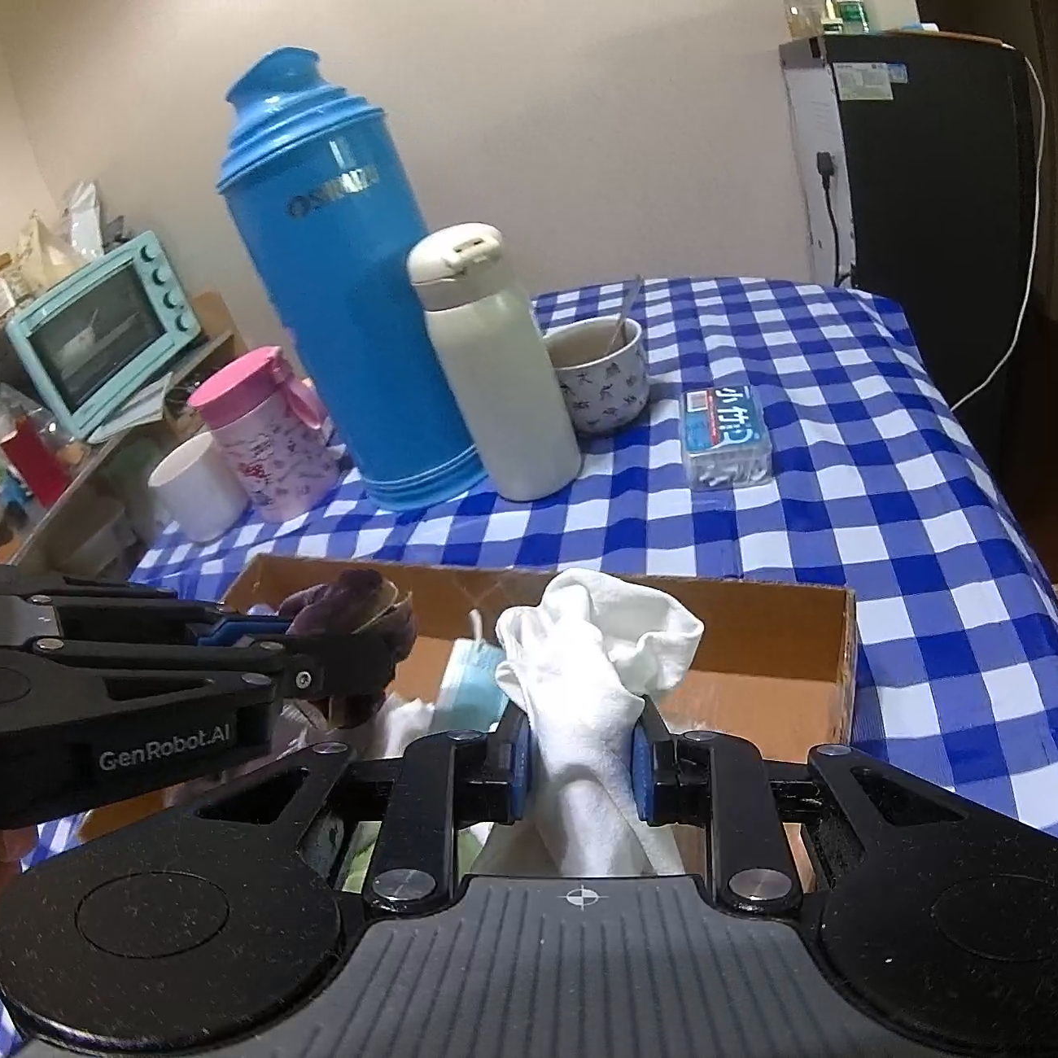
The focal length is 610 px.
**How broad is the packet? A rough figure will do. Spell it out.**
five centimetres

**Which is nearer to us in this shot, the mask or the cup?**
the mask

**How far away does the smaller flask sit from the point where this was shot? A rough figure will do. Spell it out.**
thirty-six centimetres

**Quick check: how far is the table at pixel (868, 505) from the plain mug at pixel (193, 489)? A rough figure will do. Spell it out.**
fifty-six centimetres

**How far into the scene is the big thermos, counting from the camera? A rough figure will do. Spell it out.**
thirty-five centimetres

